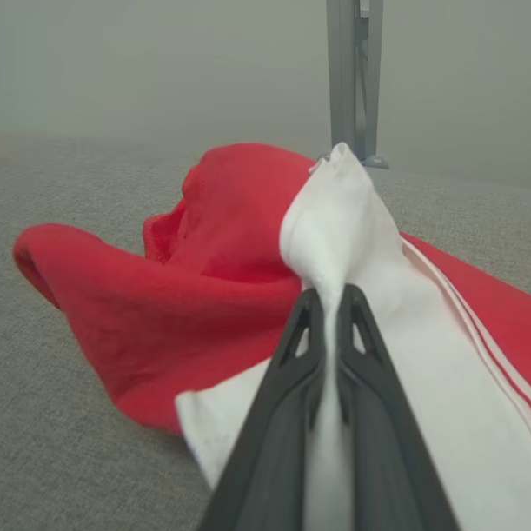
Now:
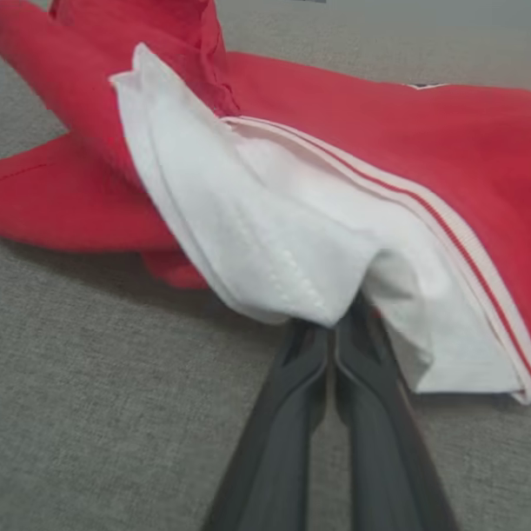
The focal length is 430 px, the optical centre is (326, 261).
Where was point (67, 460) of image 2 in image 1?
out of view
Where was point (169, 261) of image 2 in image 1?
out of view
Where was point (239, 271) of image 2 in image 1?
out of view
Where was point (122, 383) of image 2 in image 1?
out of view
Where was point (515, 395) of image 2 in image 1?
out of view
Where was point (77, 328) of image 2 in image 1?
out of view
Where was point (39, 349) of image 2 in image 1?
out of view
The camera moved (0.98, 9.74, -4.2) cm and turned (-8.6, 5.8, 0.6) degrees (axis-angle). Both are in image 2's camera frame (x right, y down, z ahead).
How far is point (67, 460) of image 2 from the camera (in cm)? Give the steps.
Match in image 1: out of view, so can't triangulate
Estimated depth ~ 12.1 cm
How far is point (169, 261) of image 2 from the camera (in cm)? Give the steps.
Match in image 1: out of view, so can't triangulate
Estimated depth ~ 13.4 cm
